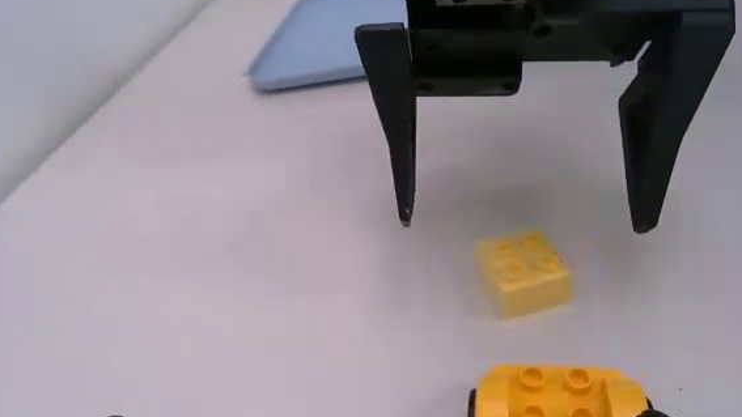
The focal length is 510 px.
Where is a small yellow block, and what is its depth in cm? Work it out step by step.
Location: (524, 272)
Endpoints: (486, 283), (561, 262)
Size in pixels = √((561 - 486)² + (283 - 262)²) = 78 px
Actual size ≈ 3.5 cm
Depth = focal length · actual size / size in pixels = 510 · 3.5 / 78 = 22.9 cm
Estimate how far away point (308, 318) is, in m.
0.265
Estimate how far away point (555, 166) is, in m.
0.318
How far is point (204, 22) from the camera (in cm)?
71.4
